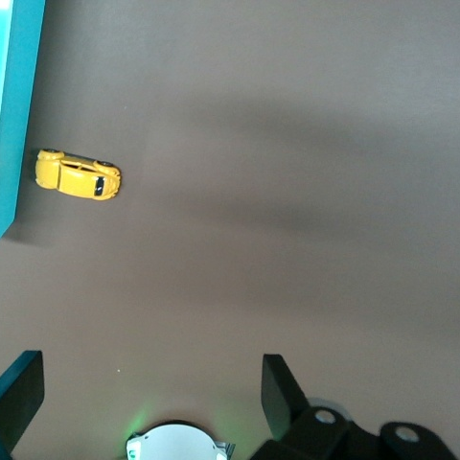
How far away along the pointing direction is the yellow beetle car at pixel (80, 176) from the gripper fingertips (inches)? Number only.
11.6

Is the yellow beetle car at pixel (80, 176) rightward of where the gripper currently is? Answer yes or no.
no

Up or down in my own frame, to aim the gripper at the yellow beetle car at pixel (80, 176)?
up

